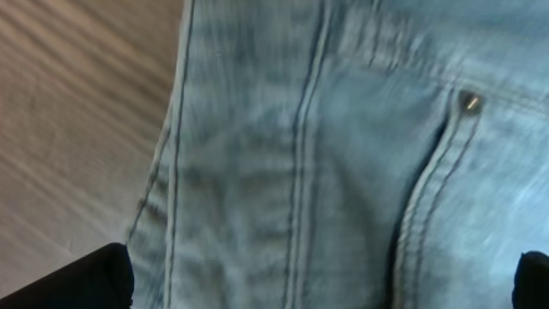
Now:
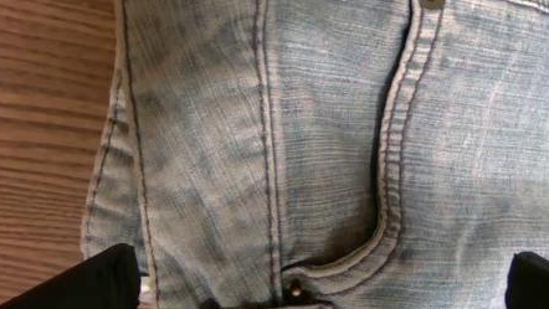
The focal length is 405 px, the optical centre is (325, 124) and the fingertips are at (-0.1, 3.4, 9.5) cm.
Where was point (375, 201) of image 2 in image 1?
[389, 292]
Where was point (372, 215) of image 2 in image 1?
[384, 306]
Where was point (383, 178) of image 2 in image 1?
[399, 268]
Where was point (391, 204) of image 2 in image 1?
[405, 297]
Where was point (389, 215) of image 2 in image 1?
out of view
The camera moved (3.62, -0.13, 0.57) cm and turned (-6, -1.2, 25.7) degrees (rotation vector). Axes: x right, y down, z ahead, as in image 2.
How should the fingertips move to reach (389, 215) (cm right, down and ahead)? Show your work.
In image 1: out of view, so can't triangulate
Estimated depth ≈ 16.0 cm
Right of the camera = (x - centre x) × depth / focal length = (389 - 325) × 16.0 / 405 = 2.5 cm
Down from the camera = (y - centre y) × depth / focal length = (215 - 124) × 16.0 / 405 = 3.6 cm
Offset = (right, down, depth) - fingertips = (2.5, 3.6, 16.0) - (-0.1, 3.4, 9.5) = (2.6, 0.2, 6.5) cm
Would closing now pinch that exact spot? no
